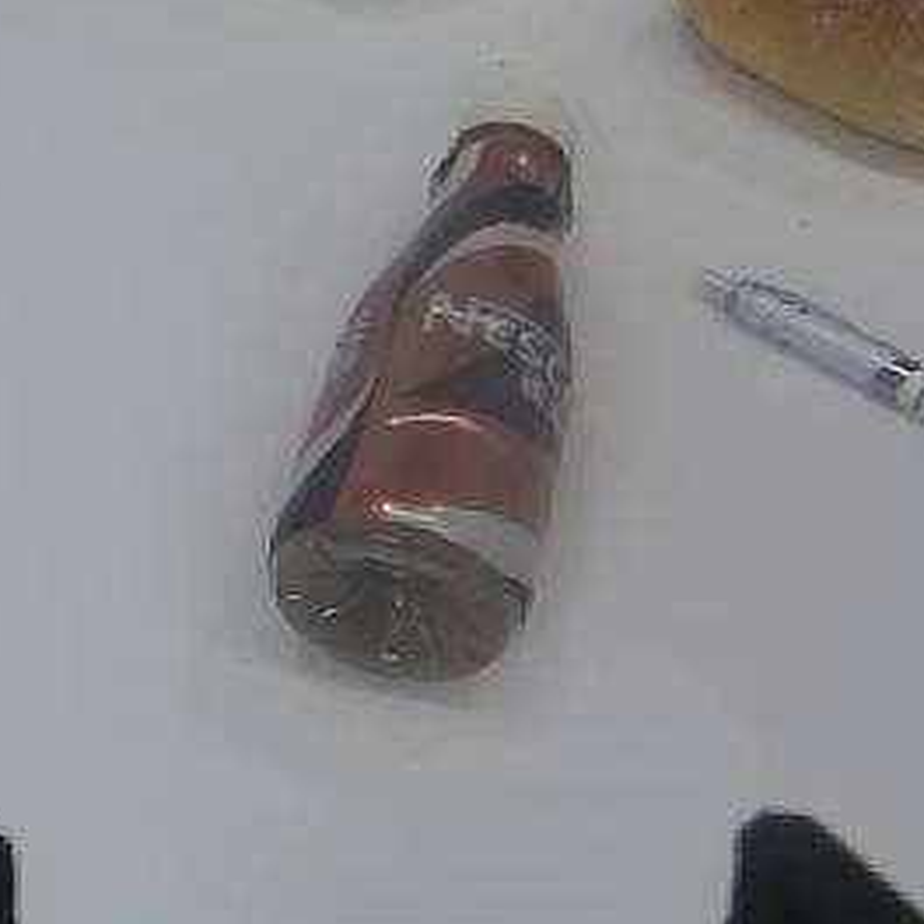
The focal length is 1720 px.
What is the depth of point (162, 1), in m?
0.538
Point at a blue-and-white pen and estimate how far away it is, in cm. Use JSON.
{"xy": [831, 344], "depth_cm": 44.4}
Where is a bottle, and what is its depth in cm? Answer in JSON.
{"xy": [411, 530], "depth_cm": 35.2}
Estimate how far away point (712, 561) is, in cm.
41.4
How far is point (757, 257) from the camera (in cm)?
47.2
